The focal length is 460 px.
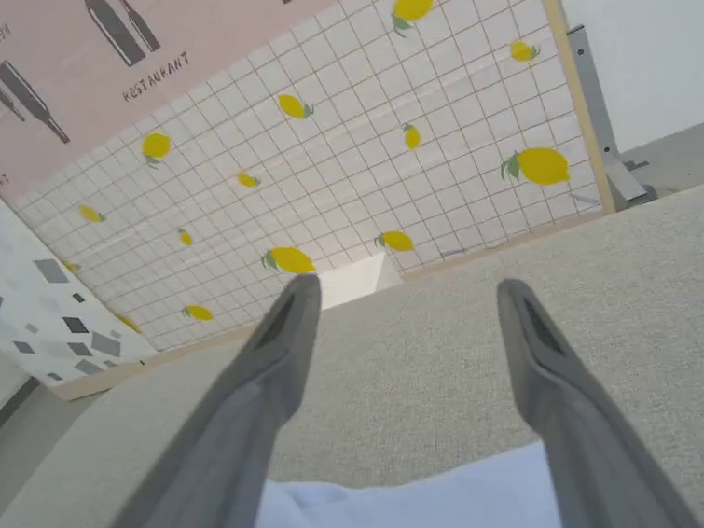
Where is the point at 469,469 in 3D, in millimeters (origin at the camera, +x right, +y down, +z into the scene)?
(63, 109, 242)

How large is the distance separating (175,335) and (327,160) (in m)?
0.739

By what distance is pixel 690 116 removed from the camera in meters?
0.877

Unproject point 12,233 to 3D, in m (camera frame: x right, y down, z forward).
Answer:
(-0.855, -0.078, 1.223)

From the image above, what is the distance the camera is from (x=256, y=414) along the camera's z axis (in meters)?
0.080

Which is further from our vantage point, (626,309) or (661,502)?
(626,309)

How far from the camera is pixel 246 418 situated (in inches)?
3.07

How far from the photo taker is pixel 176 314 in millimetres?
1297

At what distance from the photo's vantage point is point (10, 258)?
4.198 feet

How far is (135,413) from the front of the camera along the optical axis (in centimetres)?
54.4

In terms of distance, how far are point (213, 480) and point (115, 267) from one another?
51.21 inches

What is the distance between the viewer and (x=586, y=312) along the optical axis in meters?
0.300

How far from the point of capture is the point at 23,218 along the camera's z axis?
1192 millimetres

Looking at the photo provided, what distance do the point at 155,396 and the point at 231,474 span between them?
0.541 metres

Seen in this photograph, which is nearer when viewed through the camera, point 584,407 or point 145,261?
point 584,407

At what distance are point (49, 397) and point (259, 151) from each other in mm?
1494

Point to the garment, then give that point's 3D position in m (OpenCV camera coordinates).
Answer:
(403, 521), at (0.027, 0.131, 0.237)

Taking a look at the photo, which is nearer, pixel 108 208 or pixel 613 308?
pixel 613 308
